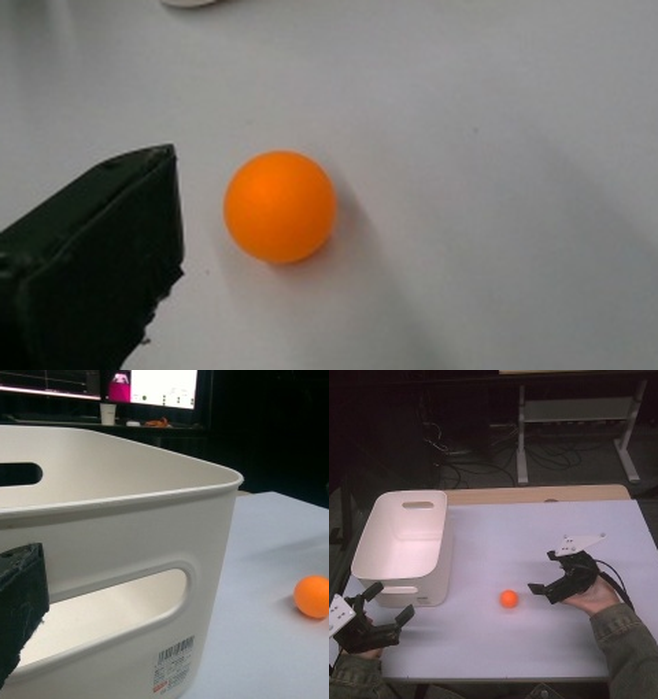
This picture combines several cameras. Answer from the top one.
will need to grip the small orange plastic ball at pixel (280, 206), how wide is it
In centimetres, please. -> approximately 3.9 centimetres
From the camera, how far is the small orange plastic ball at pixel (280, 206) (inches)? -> approximately 6.8 inches
